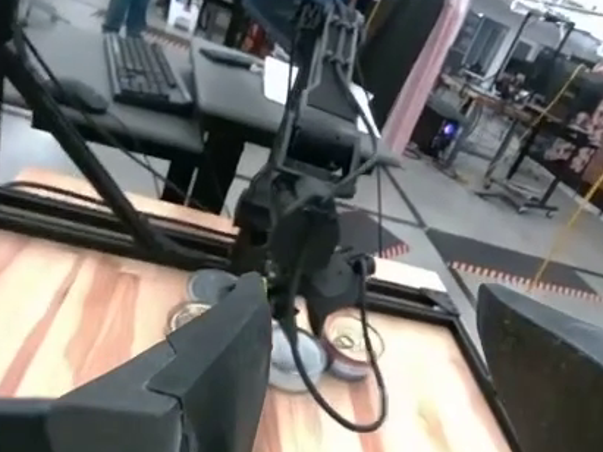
### For this image, determine the depth of the surface at 593,97.
I'd say 4.26 m.

### the surface at 574,341 vs the surface at 492,172, which is further away
The surface at 492,172.

### Is distance camera to the surface at 495,44 smaller than 3 m? Write 1 for yes and 0 for no.
0

### the surface at 81,109 or the surface at 508,46 nearer to camera
That's the surface at 81,109.

### Would the surface at 545,338 be more than 0.2 m from the camera in this shot? Write 1 for yes and 0 for no.
0

